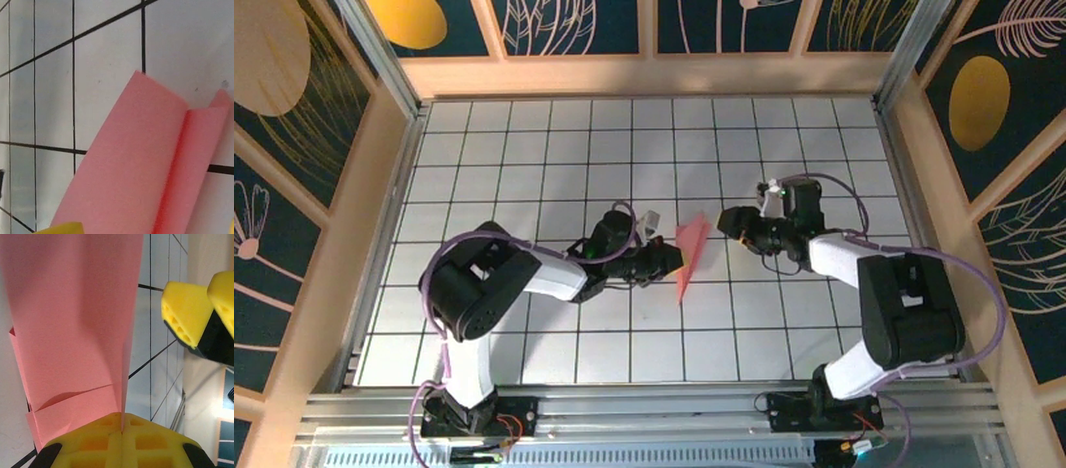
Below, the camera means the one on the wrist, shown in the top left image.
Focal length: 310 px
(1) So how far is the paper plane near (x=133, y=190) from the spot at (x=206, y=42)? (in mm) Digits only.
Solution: 84
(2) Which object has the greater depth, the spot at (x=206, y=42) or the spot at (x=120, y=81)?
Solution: spot at (x=120, y=81)
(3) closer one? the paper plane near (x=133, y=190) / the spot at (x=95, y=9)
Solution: paper plane near (x=133, y=190)
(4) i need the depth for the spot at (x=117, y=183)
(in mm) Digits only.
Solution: 152
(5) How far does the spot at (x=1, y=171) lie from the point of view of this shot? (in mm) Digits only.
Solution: 214
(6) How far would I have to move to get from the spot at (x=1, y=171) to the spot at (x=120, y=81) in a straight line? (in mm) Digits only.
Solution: 101
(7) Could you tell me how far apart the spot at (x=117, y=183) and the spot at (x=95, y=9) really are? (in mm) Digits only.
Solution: 154
